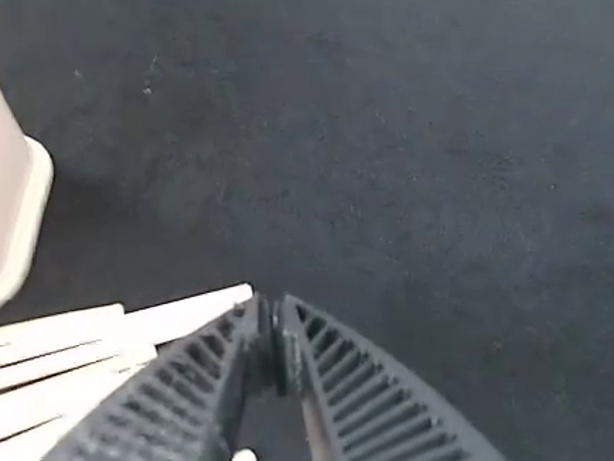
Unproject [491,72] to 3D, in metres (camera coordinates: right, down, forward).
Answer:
(0.072, -0.062, 0.251)

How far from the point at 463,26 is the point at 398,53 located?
0.031m

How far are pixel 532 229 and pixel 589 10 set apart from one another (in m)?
0.112

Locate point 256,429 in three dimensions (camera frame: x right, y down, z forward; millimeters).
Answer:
(-14, 57, 186)

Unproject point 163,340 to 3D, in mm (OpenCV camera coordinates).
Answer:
(-44, 33, 197)

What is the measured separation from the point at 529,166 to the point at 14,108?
0.635ft

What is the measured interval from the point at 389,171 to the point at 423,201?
17mm

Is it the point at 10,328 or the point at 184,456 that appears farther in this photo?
the point at 10,328

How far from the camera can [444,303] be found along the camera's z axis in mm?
205

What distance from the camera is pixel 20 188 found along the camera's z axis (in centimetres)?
22.0

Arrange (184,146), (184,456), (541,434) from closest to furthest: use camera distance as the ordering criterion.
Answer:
(184,456)
(541,434)
(184,146)

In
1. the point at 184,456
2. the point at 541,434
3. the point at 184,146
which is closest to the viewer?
the point at 184,456

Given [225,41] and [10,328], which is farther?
[225,41]

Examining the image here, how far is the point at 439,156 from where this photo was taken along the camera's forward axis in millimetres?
232

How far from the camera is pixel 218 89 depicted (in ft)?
0.815

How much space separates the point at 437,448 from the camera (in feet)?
0.299

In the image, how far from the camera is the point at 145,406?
0.323ft

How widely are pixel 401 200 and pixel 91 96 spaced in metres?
0.125

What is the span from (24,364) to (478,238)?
0.488 ft

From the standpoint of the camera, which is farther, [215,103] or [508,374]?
[215,103]

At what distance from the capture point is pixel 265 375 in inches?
4.98

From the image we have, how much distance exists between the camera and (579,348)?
0.198m

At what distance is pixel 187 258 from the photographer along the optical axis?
21.3 cm
